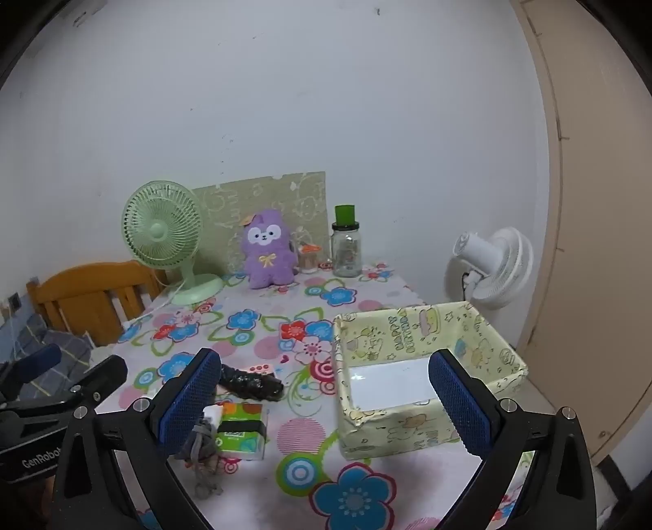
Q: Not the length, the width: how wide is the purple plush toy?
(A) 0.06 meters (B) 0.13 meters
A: B
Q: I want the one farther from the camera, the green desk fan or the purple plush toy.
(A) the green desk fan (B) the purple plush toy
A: B
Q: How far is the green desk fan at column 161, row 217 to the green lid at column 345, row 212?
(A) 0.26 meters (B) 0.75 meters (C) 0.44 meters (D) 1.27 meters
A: C
